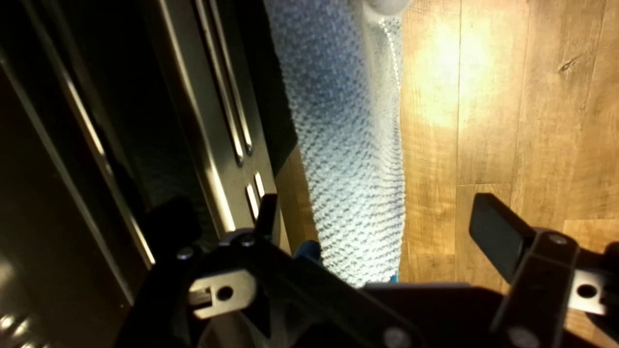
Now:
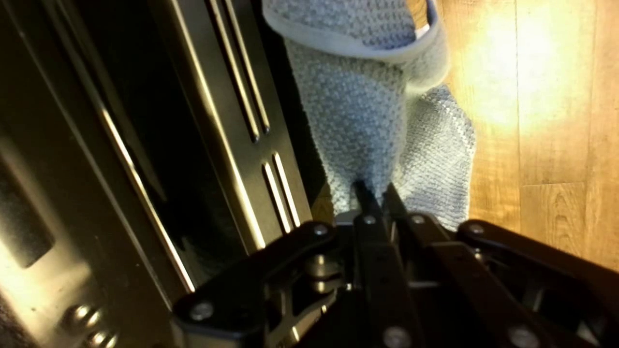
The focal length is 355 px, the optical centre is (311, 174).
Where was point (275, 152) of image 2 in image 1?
[256, 170]
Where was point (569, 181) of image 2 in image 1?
[498, 182]
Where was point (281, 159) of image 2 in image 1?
[261, 176]
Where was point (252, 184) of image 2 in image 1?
[237, 207]
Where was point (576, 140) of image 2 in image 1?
[505, 145]
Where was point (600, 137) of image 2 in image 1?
[525, 143]
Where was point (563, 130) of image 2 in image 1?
[495, 135]
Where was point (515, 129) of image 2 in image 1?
[455, 133]
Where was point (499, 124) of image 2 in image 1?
[441, 127]
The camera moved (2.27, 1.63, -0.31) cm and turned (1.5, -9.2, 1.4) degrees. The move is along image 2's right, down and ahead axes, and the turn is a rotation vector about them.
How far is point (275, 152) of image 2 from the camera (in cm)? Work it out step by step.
In image 1: (256, 170)
Lens distortion: small
Corrected for the turn = (256, 170) rotated by (-1.5, 9.2, -1.4) degrees = (313, 180)
Disparity in x = 313 - 275 = 38 px
Pixels from centre = 313 - 311 = 2 px
Depth = (focal length * move right - pixels from centre * move ahead) / disparity = (355 * 2.27 - 2 * (-0.31)) / 38 = (805.85 - (-0.62)) / 38 = 806.47 / 38 = 21.2 cm
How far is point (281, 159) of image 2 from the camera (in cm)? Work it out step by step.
In image 1: (261, 176)
Lens distortion: small
Corrected for the turn = (261, 176) rotated by (-1.5, 9.2, -1.4) degrees = (318, 186)
Disparity in x = 318 - 281 = 37 px
Pixels from centre = 318 - 311 = 7 px
Depth = (focal length * move right - pixels from centre * move ahead) / disparity = (355 * 2.27 - 7 * (-0.31)) / 37 = (805.85 - (-2.17)) / 37 = 808.02 / 37 = 21.8 cm
